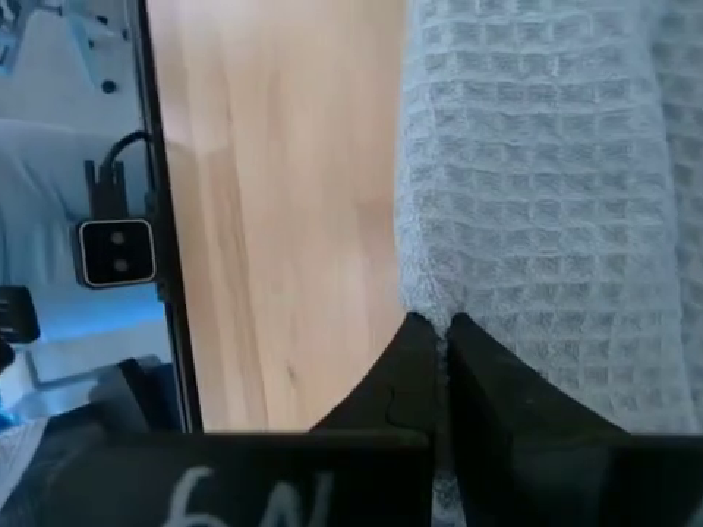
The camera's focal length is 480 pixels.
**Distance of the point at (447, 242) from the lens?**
4.1 inches.

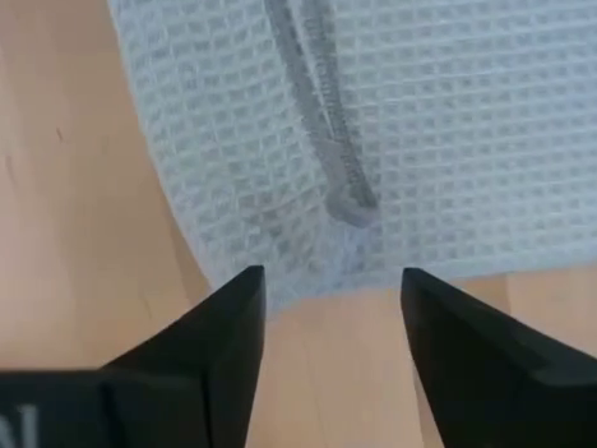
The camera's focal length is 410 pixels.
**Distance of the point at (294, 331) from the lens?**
7.1 inches.

